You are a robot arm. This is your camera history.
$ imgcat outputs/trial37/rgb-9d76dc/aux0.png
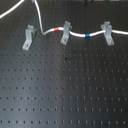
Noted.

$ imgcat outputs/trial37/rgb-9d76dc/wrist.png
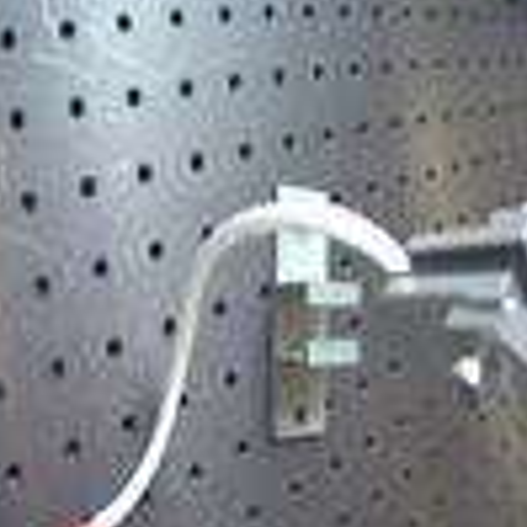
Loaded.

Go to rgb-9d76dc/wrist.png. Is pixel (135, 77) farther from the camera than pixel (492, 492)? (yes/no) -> No.
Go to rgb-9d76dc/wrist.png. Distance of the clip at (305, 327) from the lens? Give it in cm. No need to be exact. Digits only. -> 26
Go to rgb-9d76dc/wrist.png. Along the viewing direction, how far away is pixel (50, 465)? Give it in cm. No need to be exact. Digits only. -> 20
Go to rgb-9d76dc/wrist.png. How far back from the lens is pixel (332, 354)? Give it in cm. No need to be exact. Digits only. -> 24
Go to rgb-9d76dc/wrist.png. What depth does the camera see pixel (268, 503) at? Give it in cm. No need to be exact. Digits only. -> 25
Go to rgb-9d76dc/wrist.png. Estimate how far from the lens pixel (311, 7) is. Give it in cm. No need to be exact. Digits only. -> 28
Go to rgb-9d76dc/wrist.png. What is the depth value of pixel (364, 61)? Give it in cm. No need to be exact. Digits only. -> 29
